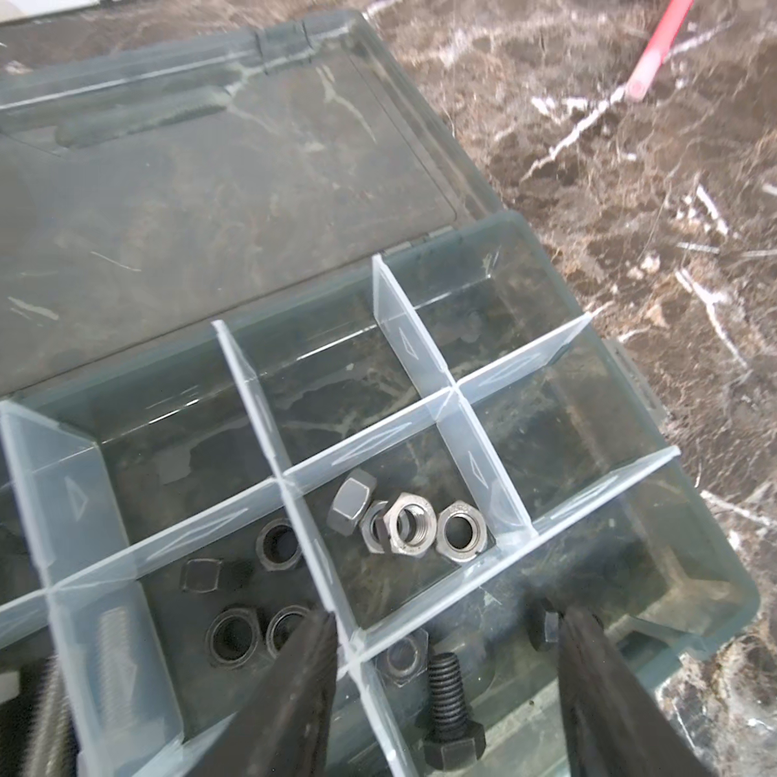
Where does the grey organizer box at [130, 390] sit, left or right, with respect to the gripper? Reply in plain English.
With the gripper as reference, the grey organizer box at [130, 390] sits to the left.
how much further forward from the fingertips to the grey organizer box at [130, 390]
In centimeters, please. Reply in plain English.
The along-axis distance from the fingertips to the grey organizer box at [130, 390] works out to 10.2 centimeters.
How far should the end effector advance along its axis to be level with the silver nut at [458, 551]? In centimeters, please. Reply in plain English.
Measured along the approach axis, the fingertips are short of the silver nut at [458, 551] by 8.5 centimeters.
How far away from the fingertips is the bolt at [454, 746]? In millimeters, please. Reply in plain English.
Straight-line range from the fingertips to the bolt at [454, 746]: 101 millimeters.
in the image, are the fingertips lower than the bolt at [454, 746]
No.
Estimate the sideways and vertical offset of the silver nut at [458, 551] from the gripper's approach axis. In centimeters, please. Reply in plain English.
To center the silver nut at [458, 551] on the tool axis, the gripper moves 0.7 centimeters right and 6.4 centimeters down.
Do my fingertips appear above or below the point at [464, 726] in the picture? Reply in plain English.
The fingertips appear above the point at [464, 726] in the picture.
